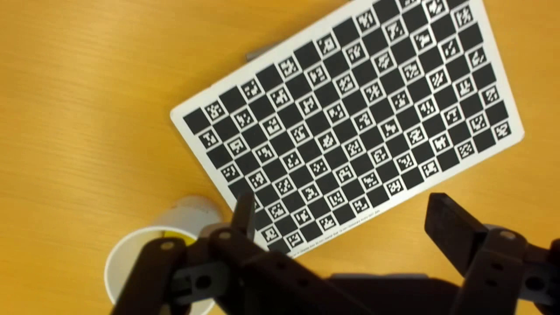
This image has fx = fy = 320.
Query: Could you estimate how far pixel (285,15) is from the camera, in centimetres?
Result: Estimated at 30.6 centimetres.
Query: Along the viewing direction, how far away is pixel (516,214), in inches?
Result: 13.9 inches from the camera.
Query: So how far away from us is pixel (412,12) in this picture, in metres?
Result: Its depth is about 0.289 metres.
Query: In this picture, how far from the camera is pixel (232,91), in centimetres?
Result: I'd estimate 30.2 centimetres.
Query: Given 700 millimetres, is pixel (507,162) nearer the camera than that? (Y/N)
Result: Y.
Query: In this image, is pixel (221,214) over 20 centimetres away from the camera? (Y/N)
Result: Y.
